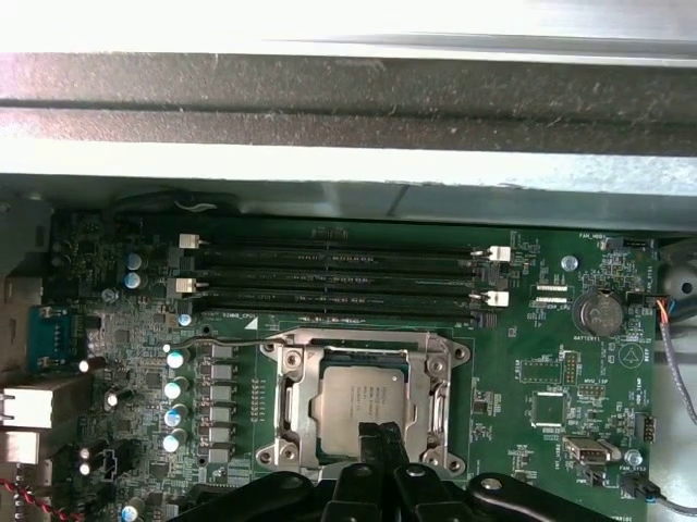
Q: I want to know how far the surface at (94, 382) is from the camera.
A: ~8.5 in
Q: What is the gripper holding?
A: It doesn't appear to be holding anything, though its tips are over the edge of the processor.
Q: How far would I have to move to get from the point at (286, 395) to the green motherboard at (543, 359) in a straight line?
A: ~5.0 in
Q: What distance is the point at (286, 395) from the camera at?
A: ~8.3 in
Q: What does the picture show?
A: A black gripper reaches over a green circuit board with a processor in its socket, inside a metal computer case.
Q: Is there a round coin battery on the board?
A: Yes, on the right side.
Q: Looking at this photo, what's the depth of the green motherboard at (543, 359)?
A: ~8.4 in
